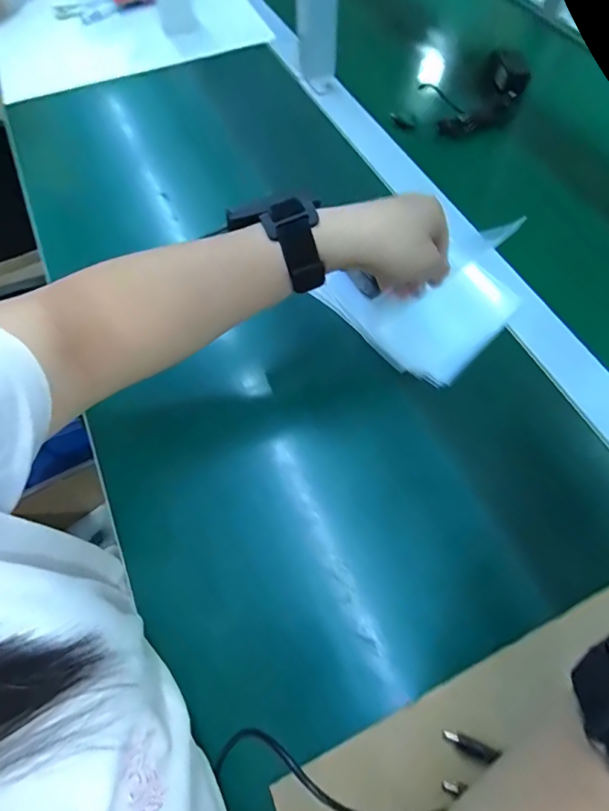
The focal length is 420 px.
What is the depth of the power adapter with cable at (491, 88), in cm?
57.9
